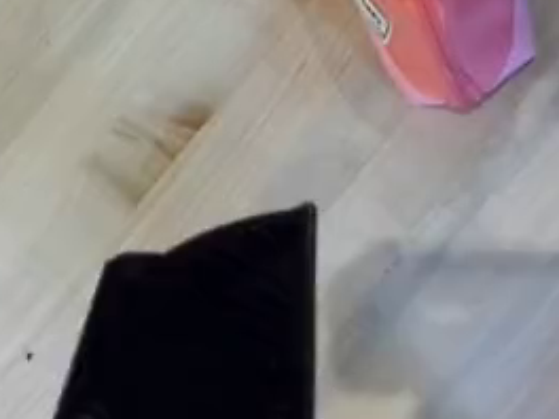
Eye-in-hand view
The camera sees the surface at x=513, y=170 at a depth of 16.4 inches.
Of the pair the surface at x=109, y=28 and the surface at x=452, y=79, the one farther out is the surface at x=109, y=28.
From where the picture was taken, the surface at x=3, y=284 is about 18.7 inches away.
